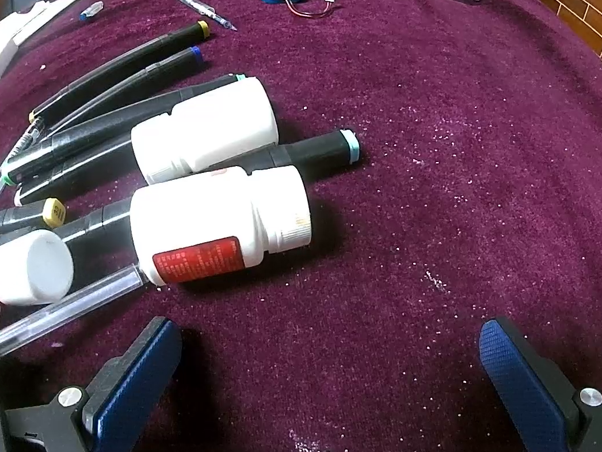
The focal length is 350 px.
What's the small white plastic bottle at column 195, row 227's width?
=> approx. 3.2 centimetres
distance camera the metal pen at column 188, row 0
=> approx. 26.5 centimetres
In this picture, how far from the camera is the small white plastic bottle at column 195, row 227?
=> approx. 10.0 centimetres
